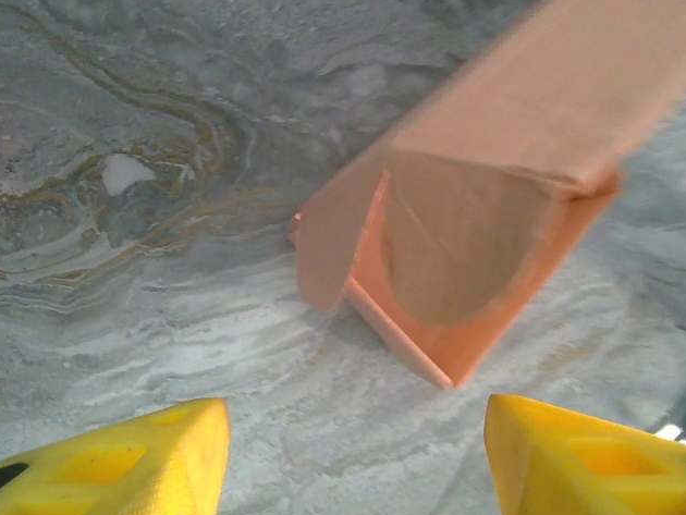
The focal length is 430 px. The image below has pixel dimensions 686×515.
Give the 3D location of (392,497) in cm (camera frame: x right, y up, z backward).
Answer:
(2.7, -13.1, -23.1)

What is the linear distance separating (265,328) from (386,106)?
0.449 ft

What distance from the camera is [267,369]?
21.4cm

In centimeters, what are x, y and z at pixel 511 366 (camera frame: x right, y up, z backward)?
(10.2, -6.6, -25.6)

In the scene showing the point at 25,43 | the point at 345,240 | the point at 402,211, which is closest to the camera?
the point at 402,211

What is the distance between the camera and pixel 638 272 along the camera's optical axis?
288 mm

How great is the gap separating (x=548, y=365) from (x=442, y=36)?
0.688 ft

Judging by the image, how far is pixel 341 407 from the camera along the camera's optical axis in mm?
225

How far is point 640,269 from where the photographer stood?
0.946ft

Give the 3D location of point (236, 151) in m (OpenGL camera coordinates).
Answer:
(-0.053, 0.052, -0.213)

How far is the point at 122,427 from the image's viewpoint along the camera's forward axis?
0.249 feet

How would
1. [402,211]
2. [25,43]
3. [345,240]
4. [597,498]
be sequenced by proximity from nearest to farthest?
[597,498] < [402,211] < [345,240] < [25,43]

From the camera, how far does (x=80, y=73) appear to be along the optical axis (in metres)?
0.194

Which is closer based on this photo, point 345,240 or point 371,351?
point 345,240

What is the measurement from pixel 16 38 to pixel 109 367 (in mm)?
150

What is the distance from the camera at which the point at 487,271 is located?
0.069 metres

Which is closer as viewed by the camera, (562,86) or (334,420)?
(562,86)

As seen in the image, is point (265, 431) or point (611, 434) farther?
point (265, 431)

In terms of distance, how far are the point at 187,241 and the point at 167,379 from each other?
0.066 metres

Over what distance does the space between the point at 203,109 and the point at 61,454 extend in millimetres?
177

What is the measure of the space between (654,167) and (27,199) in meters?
0.375

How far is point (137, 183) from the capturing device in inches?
7.86

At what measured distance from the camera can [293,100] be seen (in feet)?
0.728
